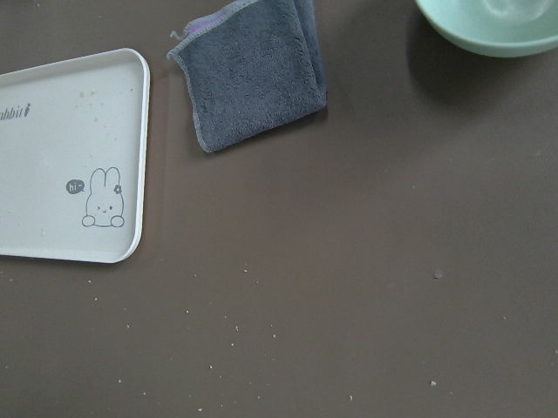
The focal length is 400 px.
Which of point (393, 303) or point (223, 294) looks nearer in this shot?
point (393, 303)

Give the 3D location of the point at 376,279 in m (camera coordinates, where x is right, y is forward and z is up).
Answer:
(0.074, 0.309, -0.055)

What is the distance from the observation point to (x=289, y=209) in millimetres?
342

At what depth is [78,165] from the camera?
1.465 feet

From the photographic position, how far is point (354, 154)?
32.3 cm

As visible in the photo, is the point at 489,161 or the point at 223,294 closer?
the point at 489,161

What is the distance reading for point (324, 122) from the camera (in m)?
0.336

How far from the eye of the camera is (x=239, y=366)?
0.350 meters

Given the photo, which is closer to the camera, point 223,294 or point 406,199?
point 406,199

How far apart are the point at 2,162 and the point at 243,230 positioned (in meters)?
0.352

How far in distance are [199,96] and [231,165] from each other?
73 millimetres

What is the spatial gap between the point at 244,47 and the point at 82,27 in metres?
0.229

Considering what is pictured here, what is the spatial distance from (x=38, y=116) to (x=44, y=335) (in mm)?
255

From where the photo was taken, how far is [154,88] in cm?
41.3

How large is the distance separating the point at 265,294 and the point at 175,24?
0.930 feet

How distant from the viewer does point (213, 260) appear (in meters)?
0.368

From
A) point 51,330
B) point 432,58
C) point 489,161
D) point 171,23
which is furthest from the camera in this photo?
point 51,330

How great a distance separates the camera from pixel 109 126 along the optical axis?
43.3cm

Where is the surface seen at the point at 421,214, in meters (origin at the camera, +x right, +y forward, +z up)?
(0.105, 0.299, -0.005)

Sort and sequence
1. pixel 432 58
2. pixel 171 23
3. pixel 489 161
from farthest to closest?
pixel 171 23 → pixel 432 58 → pixel 489 161

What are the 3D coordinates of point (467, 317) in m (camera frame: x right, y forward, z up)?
(0.131, 0.282, -0.077)

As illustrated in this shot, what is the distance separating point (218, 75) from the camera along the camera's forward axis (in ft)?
1.217

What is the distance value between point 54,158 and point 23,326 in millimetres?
197
